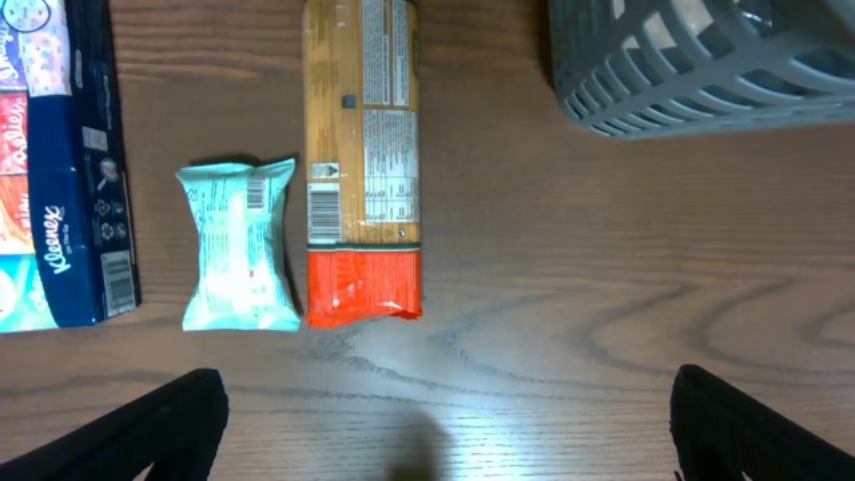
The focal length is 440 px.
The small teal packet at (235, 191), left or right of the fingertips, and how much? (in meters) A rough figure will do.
left by 0.14

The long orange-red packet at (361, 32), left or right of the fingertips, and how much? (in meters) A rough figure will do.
left by 0.05

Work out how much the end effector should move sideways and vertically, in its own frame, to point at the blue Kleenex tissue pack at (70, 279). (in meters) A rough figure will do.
left by 0.24; down by 0.08

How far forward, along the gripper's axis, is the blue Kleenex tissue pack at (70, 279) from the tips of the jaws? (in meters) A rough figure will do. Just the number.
0.18

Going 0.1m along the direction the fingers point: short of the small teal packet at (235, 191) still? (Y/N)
Y

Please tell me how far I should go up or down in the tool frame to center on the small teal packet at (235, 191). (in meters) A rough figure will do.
down by 0.03

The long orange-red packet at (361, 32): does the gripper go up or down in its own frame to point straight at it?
up

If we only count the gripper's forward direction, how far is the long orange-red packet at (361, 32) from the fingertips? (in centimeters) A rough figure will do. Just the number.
26

